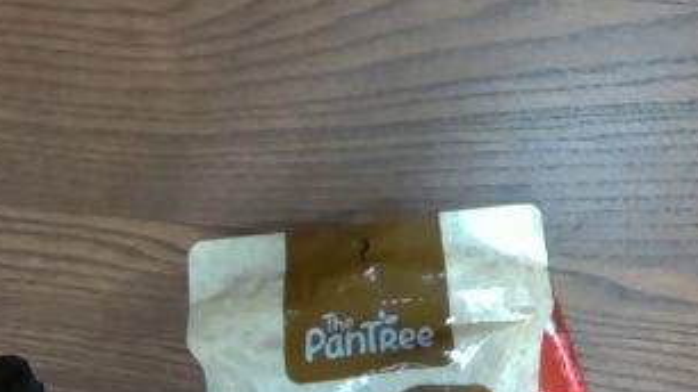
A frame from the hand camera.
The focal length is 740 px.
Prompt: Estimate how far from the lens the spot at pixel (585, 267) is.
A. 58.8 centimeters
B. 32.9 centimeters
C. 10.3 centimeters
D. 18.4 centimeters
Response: B

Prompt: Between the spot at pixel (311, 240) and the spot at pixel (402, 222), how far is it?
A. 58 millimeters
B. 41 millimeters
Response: B

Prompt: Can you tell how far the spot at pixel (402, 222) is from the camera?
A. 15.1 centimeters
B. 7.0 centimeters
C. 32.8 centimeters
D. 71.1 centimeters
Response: C

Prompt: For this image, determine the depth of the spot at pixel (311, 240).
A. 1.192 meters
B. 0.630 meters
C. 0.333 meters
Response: C

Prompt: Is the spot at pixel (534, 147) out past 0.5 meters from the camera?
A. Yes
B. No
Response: B

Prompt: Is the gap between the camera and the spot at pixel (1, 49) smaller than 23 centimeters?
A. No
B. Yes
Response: A

